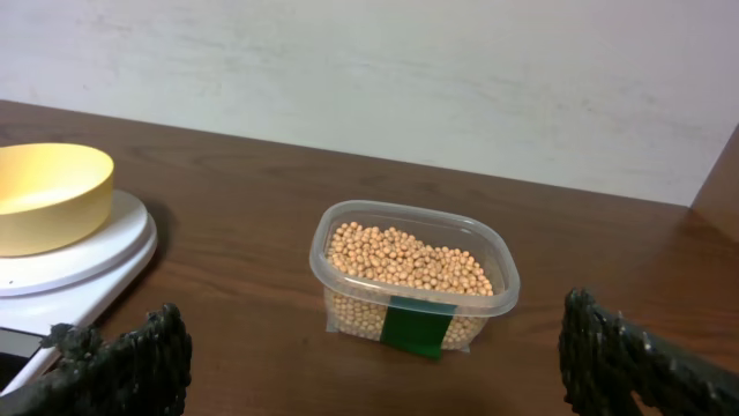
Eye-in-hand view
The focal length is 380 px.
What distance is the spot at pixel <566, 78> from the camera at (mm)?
554 mm

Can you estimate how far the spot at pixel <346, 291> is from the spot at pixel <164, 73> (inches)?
20.0 in

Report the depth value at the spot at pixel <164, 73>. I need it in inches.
22.5 in

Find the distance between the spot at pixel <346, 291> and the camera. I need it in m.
0.255 m

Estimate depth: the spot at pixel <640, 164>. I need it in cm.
61.7 cm

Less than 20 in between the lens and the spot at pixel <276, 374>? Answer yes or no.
Yes

